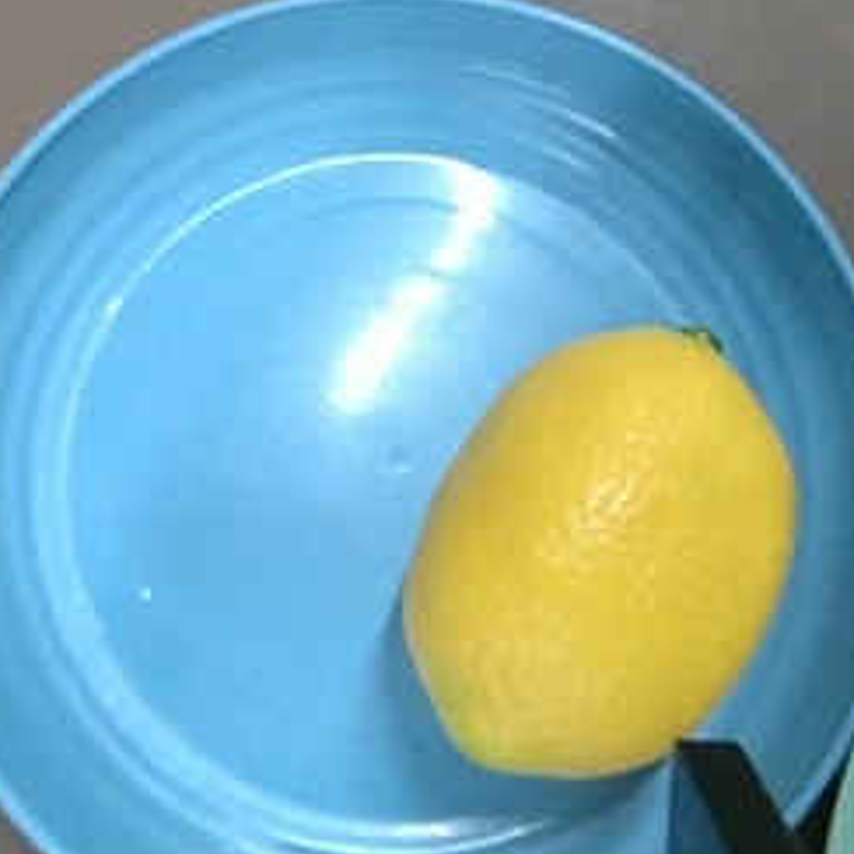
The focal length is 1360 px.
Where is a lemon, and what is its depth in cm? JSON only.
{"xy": [607, 540], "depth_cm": 21.9}
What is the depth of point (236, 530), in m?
0.28
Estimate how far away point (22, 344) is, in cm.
27.9
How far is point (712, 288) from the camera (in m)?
0.29
